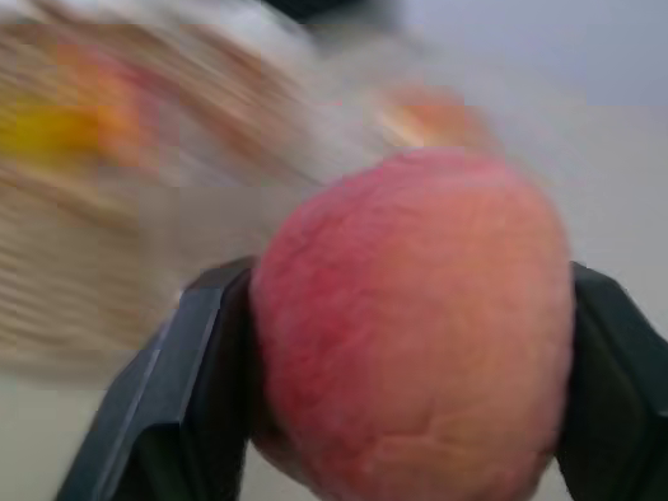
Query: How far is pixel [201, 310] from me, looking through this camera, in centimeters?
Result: 6.9 cm
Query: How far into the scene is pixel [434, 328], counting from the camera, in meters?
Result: 0.062 m
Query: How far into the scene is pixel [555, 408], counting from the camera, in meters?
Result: 0.067 m
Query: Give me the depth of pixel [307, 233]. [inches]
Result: 2.8 in
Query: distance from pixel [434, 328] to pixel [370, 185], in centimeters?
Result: 2.4 cm
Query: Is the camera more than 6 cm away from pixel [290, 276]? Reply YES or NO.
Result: YES
